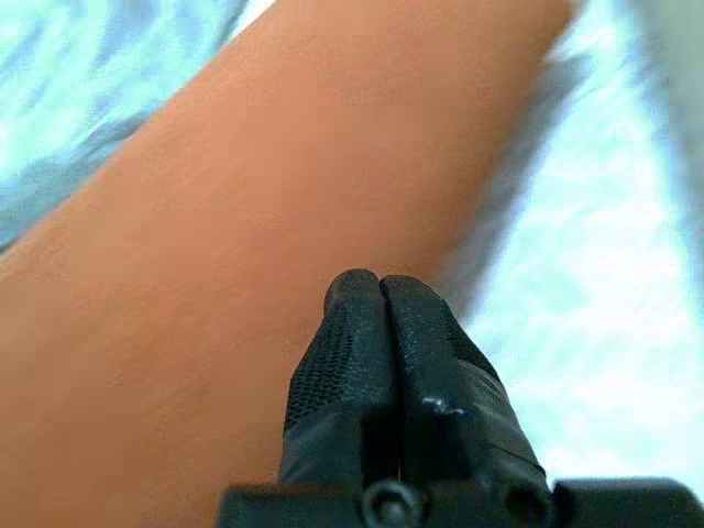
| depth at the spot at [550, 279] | 24.1 cm. |
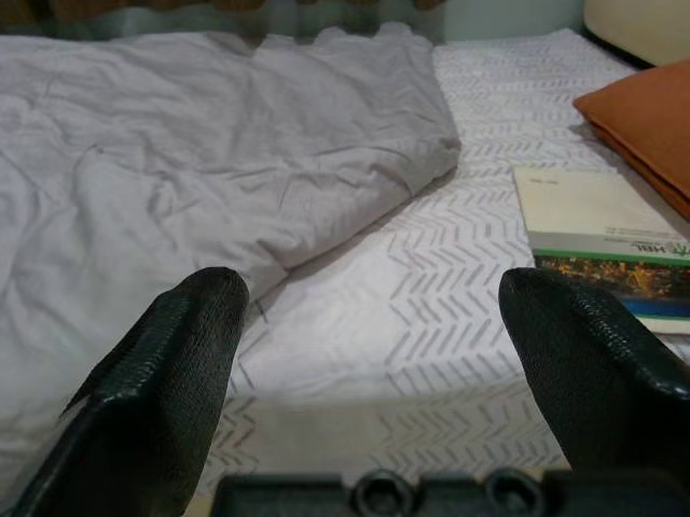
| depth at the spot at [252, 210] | 49.2 cm. |
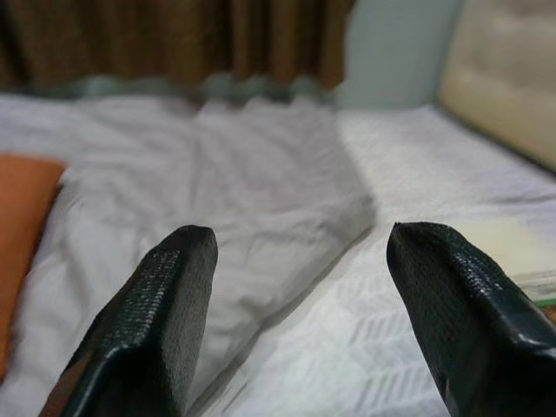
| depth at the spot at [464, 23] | 100.6 cm. |
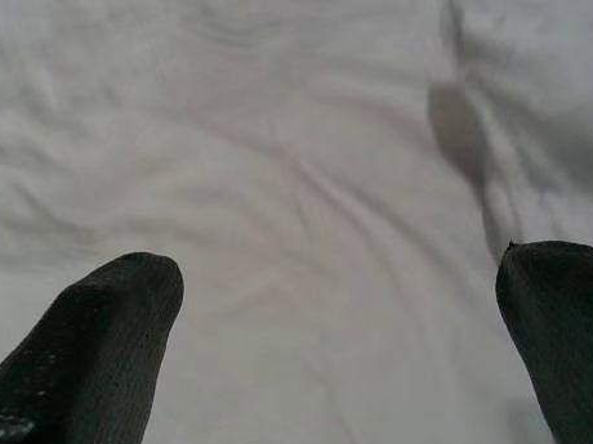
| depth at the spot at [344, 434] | 21.3 cm. |
